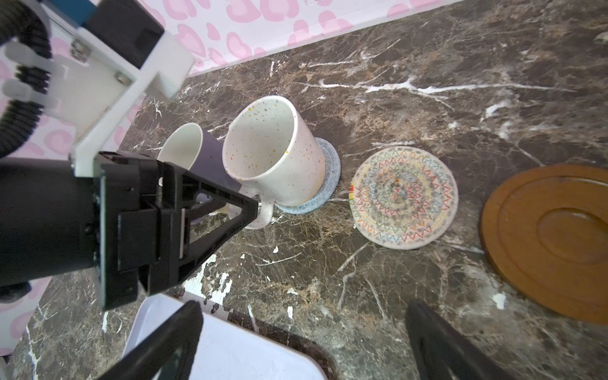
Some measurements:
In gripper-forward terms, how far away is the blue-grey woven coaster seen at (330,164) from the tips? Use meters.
Approx. 0.198 meters.
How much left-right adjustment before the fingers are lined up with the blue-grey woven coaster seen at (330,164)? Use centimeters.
Should be 4.0 centimeters to the right.
